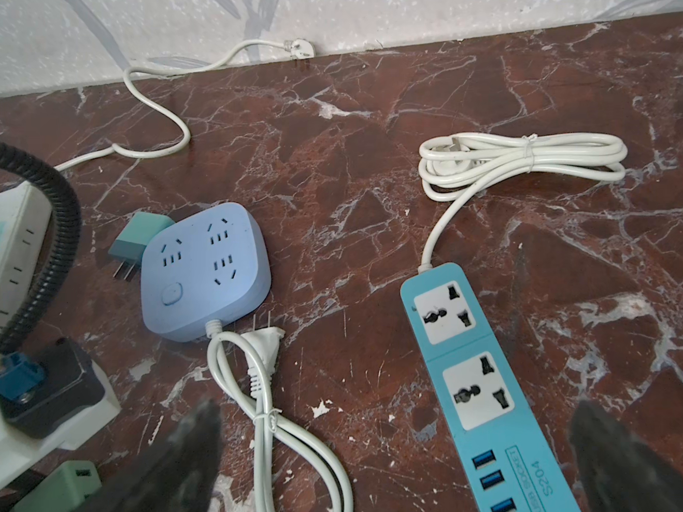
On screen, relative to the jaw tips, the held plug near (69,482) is lower.
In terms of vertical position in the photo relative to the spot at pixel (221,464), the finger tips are further up.
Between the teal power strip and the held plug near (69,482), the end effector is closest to the teal power strip.
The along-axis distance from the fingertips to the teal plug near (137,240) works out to 0.219 metres.
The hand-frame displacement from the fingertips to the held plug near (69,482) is 0.208 metres left, 0.160 metres down and 0.071 metres forward.
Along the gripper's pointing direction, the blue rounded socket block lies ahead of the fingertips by 0.180 metres.
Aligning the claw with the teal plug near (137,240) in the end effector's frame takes 0.230 metres left and 0.075 metres down.
